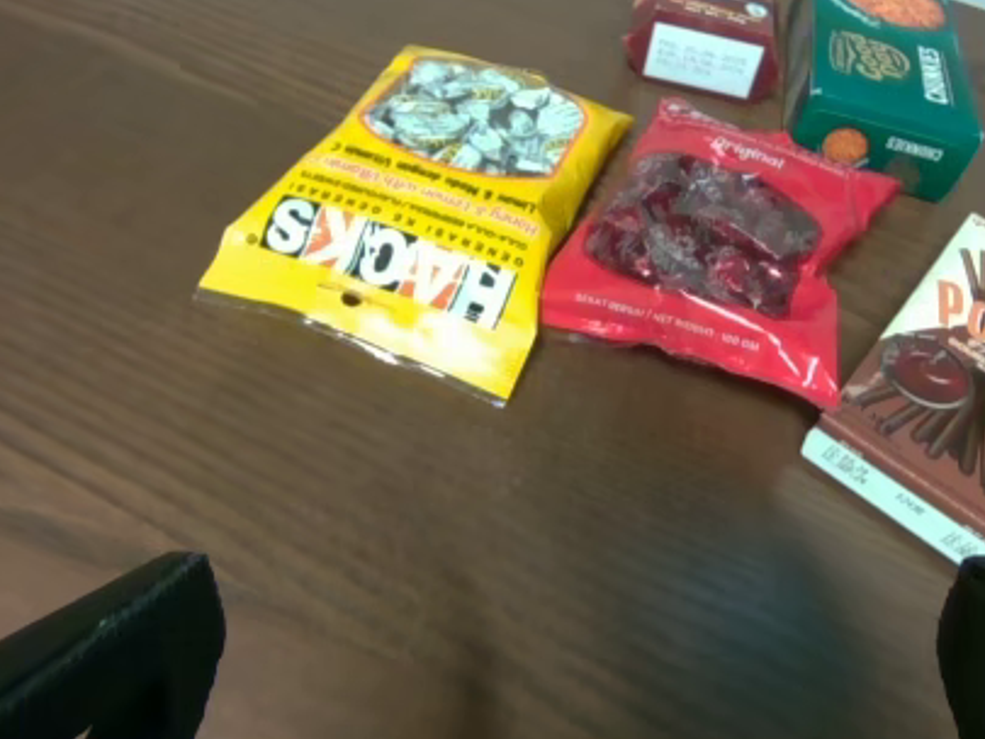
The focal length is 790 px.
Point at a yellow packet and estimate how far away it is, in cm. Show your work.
Position in the image: (392, 244)
Opposite edges: (304, 156), (546, 263)
Apparent size = √((546 - 304)² + (263 - 156)²) = 265 px
Physical size ≈ 9.9 cm
Distance = focal length × physical size / apparent size = 790 × 9.9 / 265 = 29.5 cm
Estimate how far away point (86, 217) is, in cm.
28.5
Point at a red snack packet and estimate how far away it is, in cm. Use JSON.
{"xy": [684, 273], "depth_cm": 27.4}
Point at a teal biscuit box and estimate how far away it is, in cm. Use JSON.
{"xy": [879, 98], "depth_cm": 34.7}
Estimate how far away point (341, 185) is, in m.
0.282
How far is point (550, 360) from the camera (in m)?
0.276
